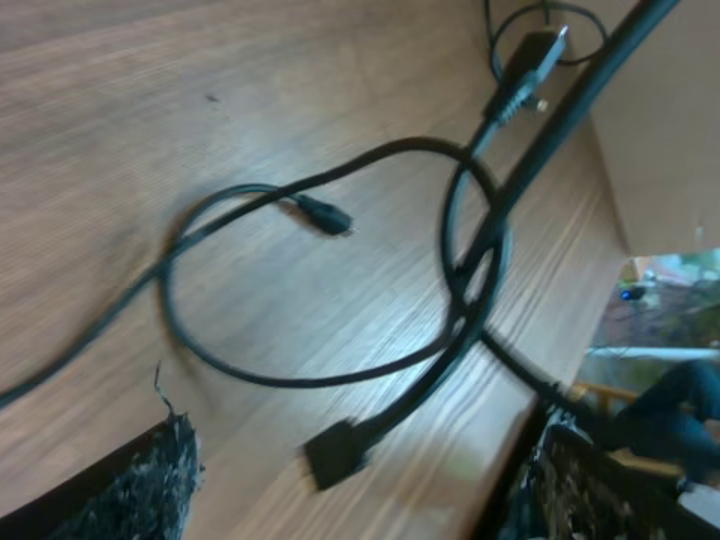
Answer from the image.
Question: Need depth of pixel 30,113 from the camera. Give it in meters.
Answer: Pixel 30,113 sits about 0.239 meters away.

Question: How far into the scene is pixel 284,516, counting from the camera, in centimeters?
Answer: 32.3 centimeters from the camera.

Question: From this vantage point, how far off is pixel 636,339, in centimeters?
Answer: Close to 236.9 centimeters.

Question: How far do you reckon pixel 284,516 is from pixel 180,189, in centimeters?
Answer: Best guess: 22.1 centimeters.

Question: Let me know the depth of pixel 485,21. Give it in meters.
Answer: About 0.545 meters.

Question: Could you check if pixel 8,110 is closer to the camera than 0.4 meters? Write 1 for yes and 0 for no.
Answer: 1

